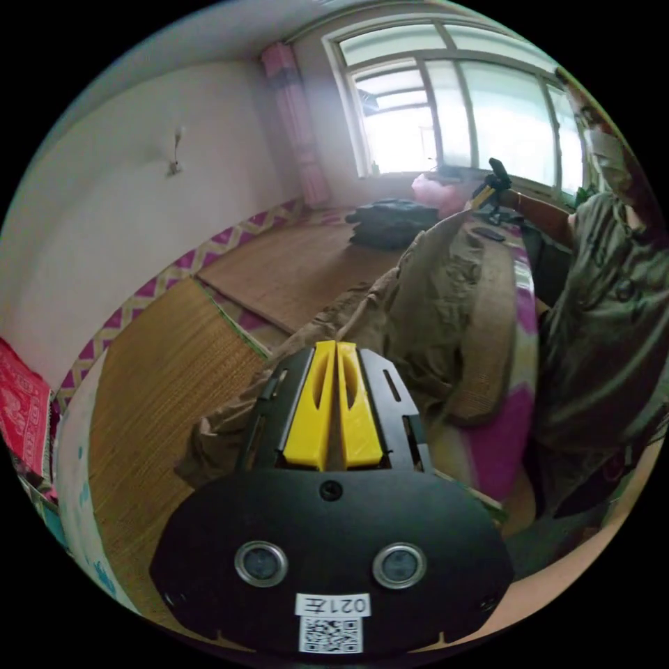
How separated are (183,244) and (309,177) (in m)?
1.36

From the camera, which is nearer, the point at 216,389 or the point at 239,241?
the point at 216,389

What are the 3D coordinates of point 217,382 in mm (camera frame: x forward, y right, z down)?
(433, -309, 103)

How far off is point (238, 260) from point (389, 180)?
1.44 m

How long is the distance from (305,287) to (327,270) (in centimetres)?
12.8

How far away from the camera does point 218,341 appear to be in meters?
0.55

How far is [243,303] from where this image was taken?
709 mm

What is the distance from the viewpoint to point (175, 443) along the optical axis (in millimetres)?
321

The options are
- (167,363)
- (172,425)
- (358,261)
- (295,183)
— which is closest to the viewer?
(172,425)

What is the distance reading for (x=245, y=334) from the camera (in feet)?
1.81

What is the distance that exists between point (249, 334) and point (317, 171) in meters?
1.93

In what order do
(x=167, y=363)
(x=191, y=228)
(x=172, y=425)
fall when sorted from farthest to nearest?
(x=191, y=228) > (x=167, y=363) > (x=172, y=425)

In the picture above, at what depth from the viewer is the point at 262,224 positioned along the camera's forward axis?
67.90 inches

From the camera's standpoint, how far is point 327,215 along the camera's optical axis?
5.152 feet

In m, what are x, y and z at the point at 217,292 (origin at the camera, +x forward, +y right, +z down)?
(0.872, -0.625, -0.250)

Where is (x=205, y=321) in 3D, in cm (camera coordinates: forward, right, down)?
(66.4, -52.3, -7.7)

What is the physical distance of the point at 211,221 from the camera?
1.35 metres

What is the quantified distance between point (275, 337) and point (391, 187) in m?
1.72

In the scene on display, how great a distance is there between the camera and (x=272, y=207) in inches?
67.37

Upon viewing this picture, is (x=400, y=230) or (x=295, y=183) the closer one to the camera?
(x=400, y=230)

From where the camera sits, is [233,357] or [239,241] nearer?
[233,357]

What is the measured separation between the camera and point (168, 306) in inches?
36.36

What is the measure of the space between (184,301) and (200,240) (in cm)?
88.0
